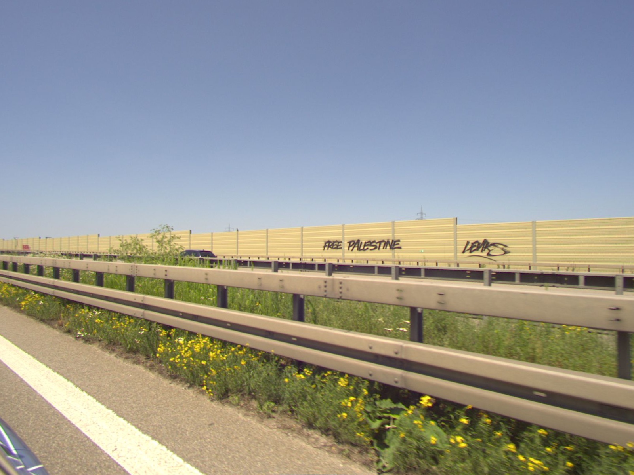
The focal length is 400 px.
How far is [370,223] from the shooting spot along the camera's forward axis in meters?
32.6

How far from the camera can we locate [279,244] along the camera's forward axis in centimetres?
3975

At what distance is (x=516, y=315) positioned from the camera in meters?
2.49

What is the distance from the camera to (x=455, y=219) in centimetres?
2794

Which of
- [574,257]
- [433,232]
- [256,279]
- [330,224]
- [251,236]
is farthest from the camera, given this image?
[251,236]

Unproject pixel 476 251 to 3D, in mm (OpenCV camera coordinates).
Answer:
(10826, 897, 26785)

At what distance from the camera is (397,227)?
3088cm

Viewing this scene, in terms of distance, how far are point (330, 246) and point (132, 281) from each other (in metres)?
27.5

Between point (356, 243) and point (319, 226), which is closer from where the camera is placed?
point (356, 243)

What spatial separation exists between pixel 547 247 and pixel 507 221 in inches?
110

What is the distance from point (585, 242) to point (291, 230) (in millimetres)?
23866

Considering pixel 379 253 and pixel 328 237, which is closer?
pixel 379 253

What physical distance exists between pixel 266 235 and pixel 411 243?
16.6 metres

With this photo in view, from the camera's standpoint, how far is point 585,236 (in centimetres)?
2277

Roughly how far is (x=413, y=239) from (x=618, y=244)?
12375 mm

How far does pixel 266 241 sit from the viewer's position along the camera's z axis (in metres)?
41.0

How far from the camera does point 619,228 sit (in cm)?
2175

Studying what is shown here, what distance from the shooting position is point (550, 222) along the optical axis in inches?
942

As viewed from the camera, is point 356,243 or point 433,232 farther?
point 356,243

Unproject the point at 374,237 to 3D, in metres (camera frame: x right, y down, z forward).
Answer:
(4.69, -0.02, 32.23)

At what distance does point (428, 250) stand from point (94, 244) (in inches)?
2522

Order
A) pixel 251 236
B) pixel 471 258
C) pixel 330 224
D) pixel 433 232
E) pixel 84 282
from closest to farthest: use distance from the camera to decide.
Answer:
1. pixel 84 282
2. pixel 471 258
3. pixel 433 232
4. pixel 330 224
5. pixel 251 236

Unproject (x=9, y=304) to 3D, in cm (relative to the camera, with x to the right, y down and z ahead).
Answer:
(-734, 155, 944)
